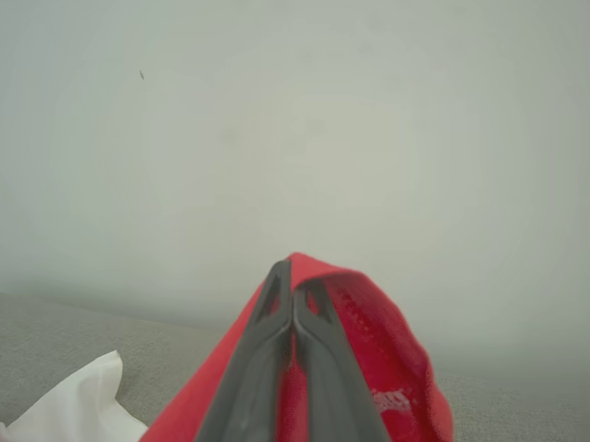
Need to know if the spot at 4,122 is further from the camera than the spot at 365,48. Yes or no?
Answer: yes
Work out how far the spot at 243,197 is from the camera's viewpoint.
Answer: 43.1 cm
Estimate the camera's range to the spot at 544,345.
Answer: 38.7 cm
